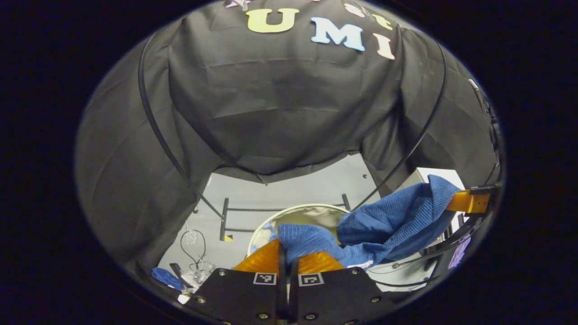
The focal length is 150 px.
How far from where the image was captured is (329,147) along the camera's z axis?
0.988 meters

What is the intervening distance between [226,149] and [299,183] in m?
0.532

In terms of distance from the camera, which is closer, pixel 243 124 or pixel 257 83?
pixel 257 83

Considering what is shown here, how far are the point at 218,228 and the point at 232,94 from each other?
0.834 meters

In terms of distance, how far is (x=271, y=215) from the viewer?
0.760 meters

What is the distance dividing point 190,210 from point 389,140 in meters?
1.622

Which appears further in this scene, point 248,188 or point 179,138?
point 248,188

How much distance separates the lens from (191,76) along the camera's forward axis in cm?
47.3

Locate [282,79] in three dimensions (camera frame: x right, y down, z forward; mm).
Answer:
(-42, -513, 625)

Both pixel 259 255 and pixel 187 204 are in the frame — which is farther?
pixel 187 204

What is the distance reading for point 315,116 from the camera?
2.570 ft

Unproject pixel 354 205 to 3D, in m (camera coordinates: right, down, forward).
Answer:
(0.416, 0.287, 0.828)

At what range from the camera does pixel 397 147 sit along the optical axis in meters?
0.940

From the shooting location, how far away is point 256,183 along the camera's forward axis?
35.56 inches

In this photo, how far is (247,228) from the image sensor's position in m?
0.688

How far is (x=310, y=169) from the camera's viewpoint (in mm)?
1024

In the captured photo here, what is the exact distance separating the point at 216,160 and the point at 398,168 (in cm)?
105.4
